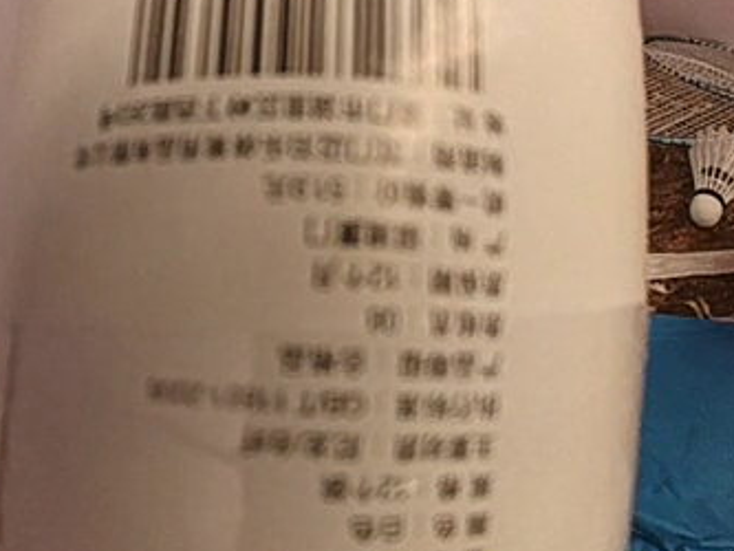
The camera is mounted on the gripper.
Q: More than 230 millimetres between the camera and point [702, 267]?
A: yes
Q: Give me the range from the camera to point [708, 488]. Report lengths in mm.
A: 373 millimetres, roughly.
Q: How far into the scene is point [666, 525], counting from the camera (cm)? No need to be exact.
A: Maybe 36 centimetres.
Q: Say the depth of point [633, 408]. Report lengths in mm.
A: 62 millimetres.
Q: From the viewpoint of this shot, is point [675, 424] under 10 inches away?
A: no
